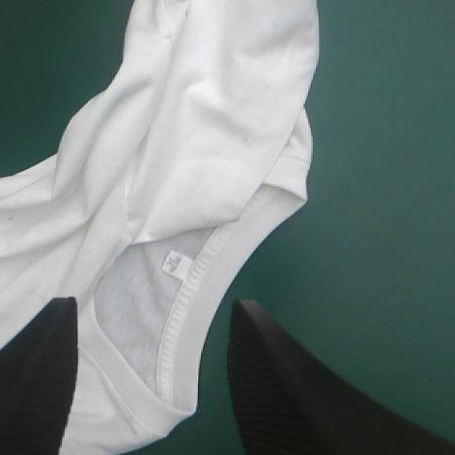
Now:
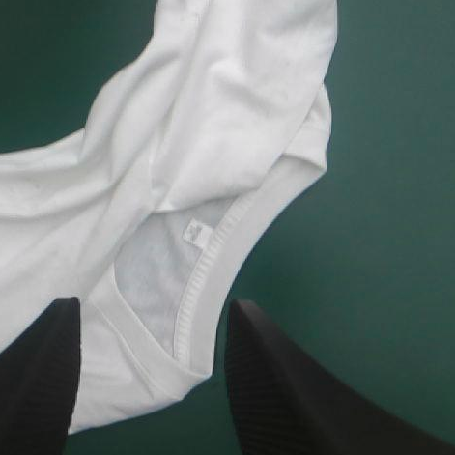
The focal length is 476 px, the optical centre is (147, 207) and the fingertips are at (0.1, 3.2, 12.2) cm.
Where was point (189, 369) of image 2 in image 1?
[173, 405]
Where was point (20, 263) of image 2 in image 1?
out of view
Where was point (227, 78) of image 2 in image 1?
[204, 102]
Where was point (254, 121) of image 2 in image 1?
[232, 148]
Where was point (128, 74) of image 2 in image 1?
[99, 104]
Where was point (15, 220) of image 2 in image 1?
out of view
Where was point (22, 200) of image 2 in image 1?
out of view
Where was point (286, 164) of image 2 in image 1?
[266, 194]
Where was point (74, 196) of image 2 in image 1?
[49, 232]
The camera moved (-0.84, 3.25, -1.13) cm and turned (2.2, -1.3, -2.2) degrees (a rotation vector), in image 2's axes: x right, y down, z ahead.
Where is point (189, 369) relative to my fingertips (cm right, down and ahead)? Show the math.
In image 1: (173, 405)
Lens distortion: small
Without the rotation = (173, 405) rotated by (-2.2, 1.3, 2.2) degrees = (176, 428)
Shift in y = 428 − 369 = 59 px
Pixels from centre = 428 − 207 = 221 px
Depth = (focal length × move down − pixels from centre × move ahead) / shift = (476 × 3.25 − 221 × (-1.13)) / 59 = (1547 − (-249.73)) / 59 = 1796.73 / 59 = 30.5 cm
Right of the camera = (x − centre x) × depth / focal length = (189 − 147) × 30.5 / 476 = 2.7 cm
Down from the camera = (y − centre y) × depth / focal length = (369 − 207) × 30.5 / 476 = 10.4 cm
From the fingertips = (right, down, depth) − fingertips = (2.7, 10.4, 30.5) − (0.1, 3.2, 12.2) = (2.6, 7.2, 18.3) cm
Between the fingers? no
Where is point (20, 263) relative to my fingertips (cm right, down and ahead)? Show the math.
In image 1: out of view, so can't triangulate
Depth by eye ≈ 32.8 cm
Right of the camera = (x − centre x) × depth / focal length = (20 − 147) × 32.8 / 476 = -8.8 cm
Down from the camera = (y − centre y) × depth / focal length = (263 − 207) × 32.8 / 476 = 3.9 cm
From the fingertips = (right, down, depth) − fingertips = (-8.8, 3.9, 32.8) − (0.1, 3.2, 12.2) = (-8.9, 0.7, 20.6) cm
Between the fingers? no
